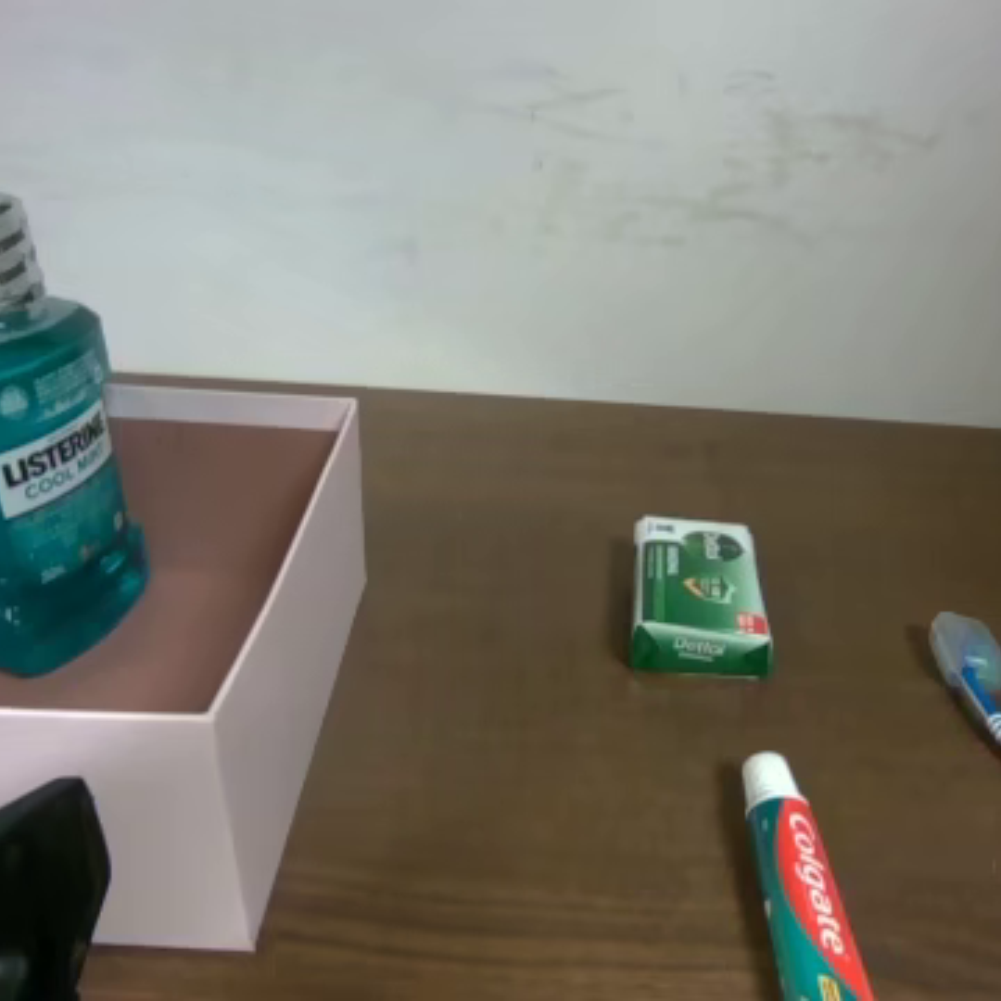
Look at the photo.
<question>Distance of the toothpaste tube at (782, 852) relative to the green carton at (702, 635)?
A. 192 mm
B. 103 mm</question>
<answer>B. 103 mm</answer>
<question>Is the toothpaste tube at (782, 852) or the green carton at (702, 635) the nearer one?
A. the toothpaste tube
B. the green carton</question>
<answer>A. the toothpaste tube</answer>
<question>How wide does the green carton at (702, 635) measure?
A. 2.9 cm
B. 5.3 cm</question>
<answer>B. 5.3 cm</answer>
